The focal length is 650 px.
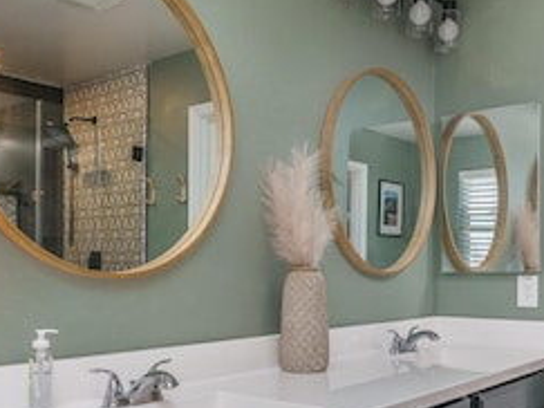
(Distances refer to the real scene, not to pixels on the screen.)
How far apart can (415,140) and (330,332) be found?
1.00 meters

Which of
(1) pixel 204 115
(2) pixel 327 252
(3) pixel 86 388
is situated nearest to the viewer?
(3) pixel 86 388

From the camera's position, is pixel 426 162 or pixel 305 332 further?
pixel 426 162

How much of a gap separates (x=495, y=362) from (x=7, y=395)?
160 cm

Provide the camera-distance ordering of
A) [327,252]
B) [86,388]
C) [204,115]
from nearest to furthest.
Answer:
[86,388] < [204,115] < [327,252]

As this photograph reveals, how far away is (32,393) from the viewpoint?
4.49ft

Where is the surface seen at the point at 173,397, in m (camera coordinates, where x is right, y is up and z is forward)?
(-0.25, -0.49, 1.62)

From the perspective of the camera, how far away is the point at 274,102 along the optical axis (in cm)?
212

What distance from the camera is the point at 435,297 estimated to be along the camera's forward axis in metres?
2.81

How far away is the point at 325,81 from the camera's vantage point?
2.34 meters

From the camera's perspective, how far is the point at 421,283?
8.96 feet

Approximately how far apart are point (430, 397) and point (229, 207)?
784 millimetres

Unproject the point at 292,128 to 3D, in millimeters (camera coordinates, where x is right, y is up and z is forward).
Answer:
(70, 238, 2185)

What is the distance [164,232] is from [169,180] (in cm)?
14

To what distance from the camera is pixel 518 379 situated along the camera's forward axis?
2091 millimetres

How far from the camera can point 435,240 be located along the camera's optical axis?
282 cm

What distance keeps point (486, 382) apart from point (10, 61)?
152 cm

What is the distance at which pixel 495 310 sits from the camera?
2.62m

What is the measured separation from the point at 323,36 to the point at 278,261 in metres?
0.82

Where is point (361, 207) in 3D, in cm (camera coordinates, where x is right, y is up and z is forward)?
(34, -2, 248)

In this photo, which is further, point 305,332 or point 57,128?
point 305,332

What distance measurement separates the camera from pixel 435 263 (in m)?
2.82

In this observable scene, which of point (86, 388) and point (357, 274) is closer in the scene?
point (86, 388)
